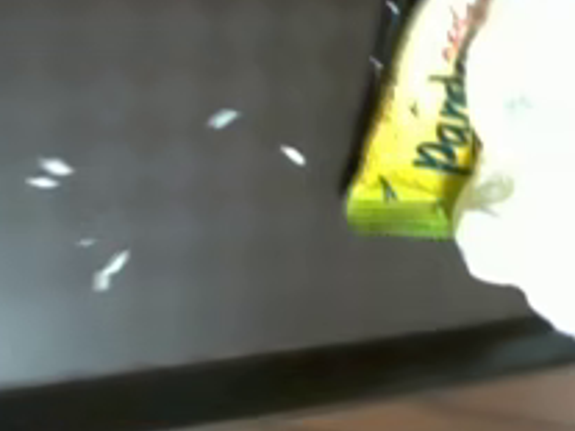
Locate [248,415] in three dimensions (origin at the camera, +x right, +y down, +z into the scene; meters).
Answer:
(-0.012, 0.057, 0.257)

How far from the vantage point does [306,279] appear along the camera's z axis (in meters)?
0.258

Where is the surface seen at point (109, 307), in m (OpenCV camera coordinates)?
(-0.047, 0.024, 0.234)

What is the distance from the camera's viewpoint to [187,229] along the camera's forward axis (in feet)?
0.777

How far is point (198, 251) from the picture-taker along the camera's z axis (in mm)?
240

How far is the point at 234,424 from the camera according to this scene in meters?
0.258

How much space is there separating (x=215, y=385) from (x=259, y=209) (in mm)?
51

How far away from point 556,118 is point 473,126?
24mm

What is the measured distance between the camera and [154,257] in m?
0.235

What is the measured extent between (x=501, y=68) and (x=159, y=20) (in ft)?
0.287

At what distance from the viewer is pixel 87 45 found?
211mm

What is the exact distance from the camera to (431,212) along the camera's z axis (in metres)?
0.261

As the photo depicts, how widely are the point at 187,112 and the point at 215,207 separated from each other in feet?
0.089

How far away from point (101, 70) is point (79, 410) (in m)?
0.090

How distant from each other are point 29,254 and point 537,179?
0.137m

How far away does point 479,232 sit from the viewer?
9.94 inches

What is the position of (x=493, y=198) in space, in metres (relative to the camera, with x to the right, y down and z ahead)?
(0.054, -0.005, 0.251)

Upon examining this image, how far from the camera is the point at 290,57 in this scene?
23.5cm
